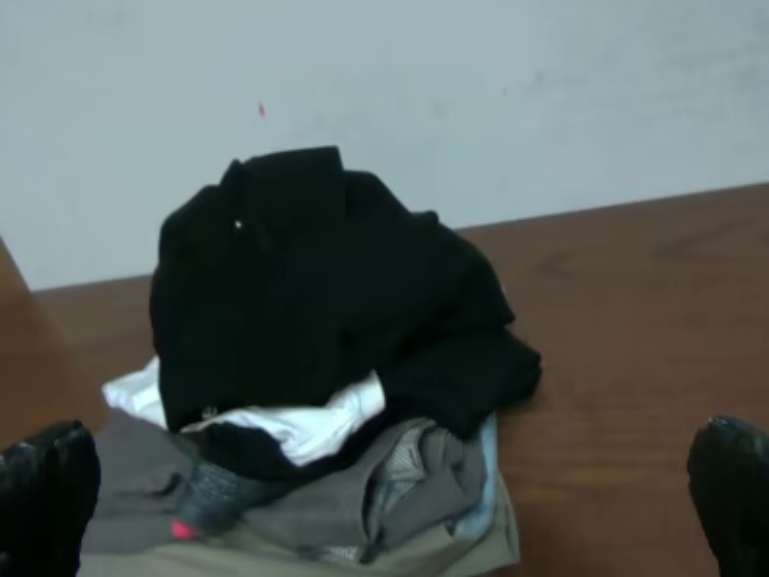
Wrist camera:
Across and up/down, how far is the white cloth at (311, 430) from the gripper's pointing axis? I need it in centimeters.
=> left: 4.3, down: 16.0
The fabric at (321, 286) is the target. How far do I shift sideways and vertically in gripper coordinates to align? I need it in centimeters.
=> left: 4.2, down: 11.3
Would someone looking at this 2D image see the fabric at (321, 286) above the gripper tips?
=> Yep
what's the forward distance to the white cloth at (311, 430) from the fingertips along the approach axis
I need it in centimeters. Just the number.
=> 17.1
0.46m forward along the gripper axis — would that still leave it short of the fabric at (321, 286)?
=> Nope
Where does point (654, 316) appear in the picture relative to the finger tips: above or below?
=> Above
